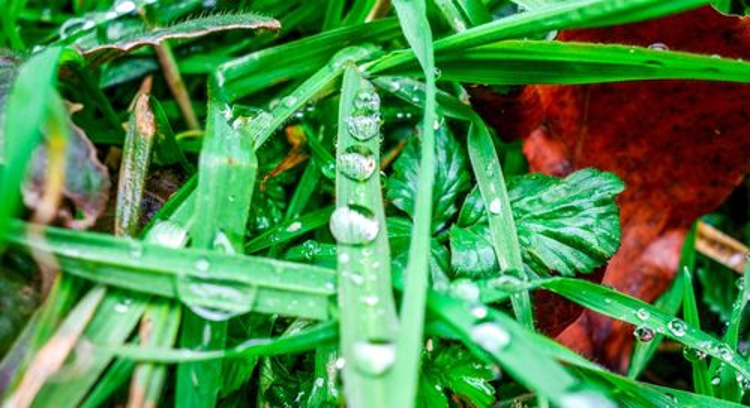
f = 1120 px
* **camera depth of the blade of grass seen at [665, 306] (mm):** 119
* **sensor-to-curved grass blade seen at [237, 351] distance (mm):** 87
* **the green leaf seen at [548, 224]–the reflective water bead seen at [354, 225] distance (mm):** 22
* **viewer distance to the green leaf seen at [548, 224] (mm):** 104
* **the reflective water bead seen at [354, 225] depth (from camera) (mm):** 91
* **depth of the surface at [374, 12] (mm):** 117
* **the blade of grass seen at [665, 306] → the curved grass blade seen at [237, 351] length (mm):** 52
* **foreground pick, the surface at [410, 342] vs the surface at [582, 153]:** surface at [410, 342]
